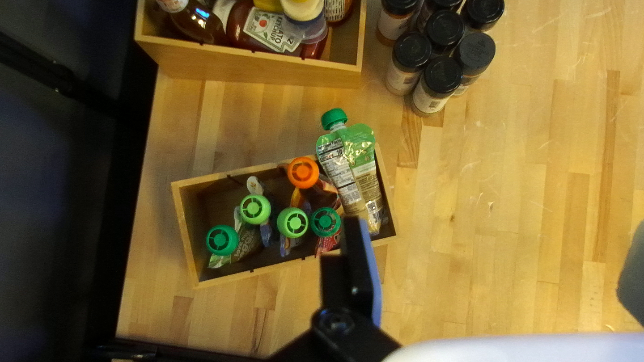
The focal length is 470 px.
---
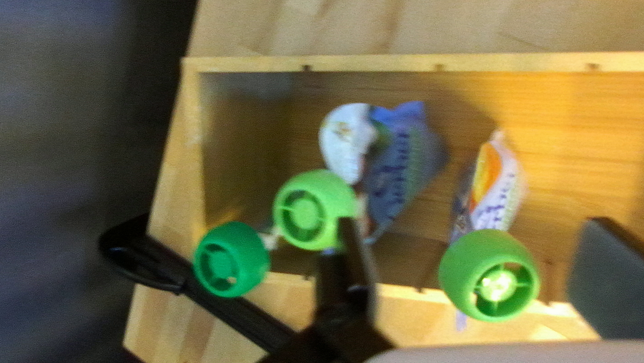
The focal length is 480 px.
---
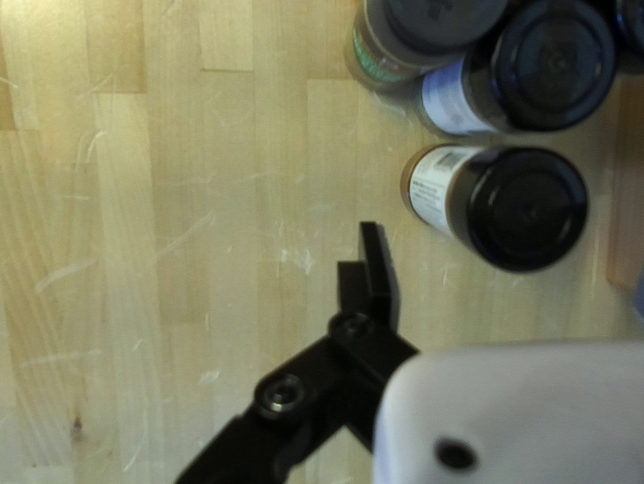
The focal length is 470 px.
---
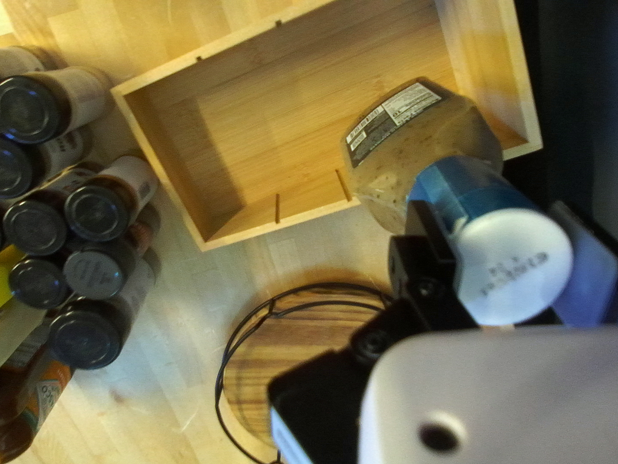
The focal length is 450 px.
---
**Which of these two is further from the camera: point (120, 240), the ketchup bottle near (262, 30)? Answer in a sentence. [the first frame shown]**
Seen from the camera, of point (120, 240) and the ketchup bottle near (262, 30) the further one is point (120, 240).

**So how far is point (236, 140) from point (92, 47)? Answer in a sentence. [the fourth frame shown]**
distance from point (236, 140) to point (92, 47) is roughly 14.0 centimeters

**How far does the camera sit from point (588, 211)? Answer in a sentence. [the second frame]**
Point (588, 211) sits 29.1 centimeters from the camera.

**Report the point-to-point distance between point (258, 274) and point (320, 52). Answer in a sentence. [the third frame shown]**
A string stretched from point (258, 274) to point (320, 52) would measure 12.7 centimeters.

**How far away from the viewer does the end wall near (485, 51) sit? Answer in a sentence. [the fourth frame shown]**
The range from the camera to the end wall near (485, 51) is 32.0 centimeters.

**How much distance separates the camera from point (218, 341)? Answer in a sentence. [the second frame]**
Point (218, 341) has a depth from the camera of 45.0 centimeters.

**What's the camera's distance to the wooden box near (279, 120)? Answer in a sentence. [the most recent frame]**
The camera sees the wooden box near (279, 120) at a depth of 40.4 centimeters.

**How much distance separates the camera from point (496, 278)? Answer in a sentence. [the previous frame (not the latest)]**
From the lens, point (496, 278) is about 28.2 centimeters away.

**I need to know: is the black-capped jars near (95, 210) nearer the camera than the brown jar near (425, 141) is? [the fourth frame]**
no

